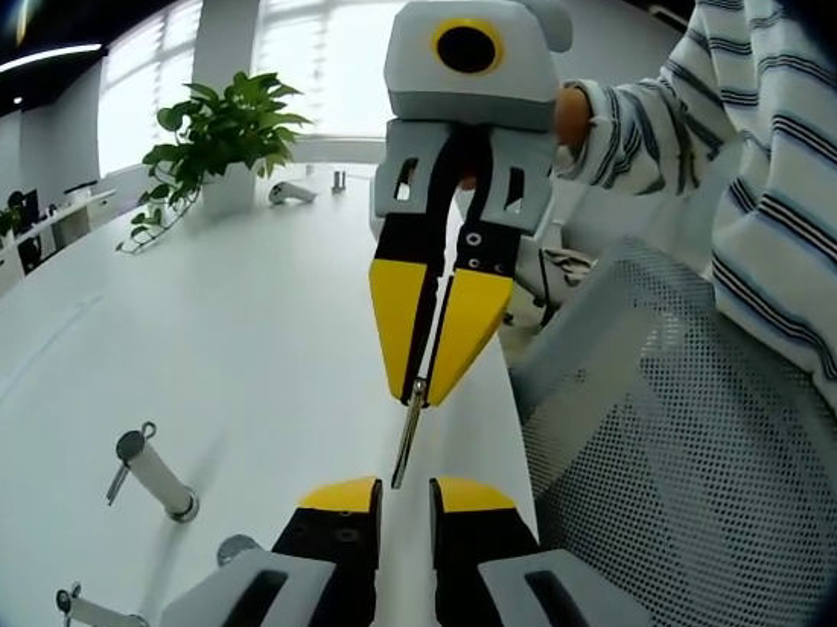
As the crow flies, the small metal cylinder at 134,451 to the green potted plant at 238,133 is 67.5 centimeters.
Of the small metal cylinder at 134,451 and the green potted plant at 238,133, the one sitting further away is the green potted plant.
